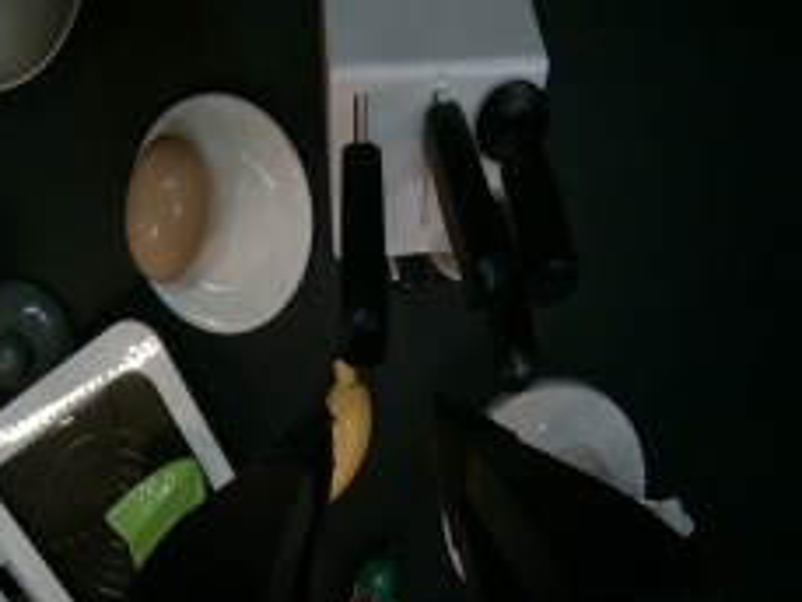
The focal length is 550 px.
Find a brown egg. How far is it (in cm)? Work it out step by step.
Position in the image: (173, 183)
Edges: (127, 208), (208, 208)
Apparent size = 208 − 127 = 81 px
Actual size ≈ 3.9 cm
Distance from the camera = focal length × actual size / apparent size = 550 × 3.9 / 81 = 26.5 cm
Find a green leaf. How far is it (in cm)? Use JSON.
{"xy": [159, 502], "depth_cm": 29.8}
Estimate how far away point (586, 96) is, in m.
0.31
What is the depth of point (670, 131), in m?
0.32
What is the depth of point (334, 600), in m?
0.40
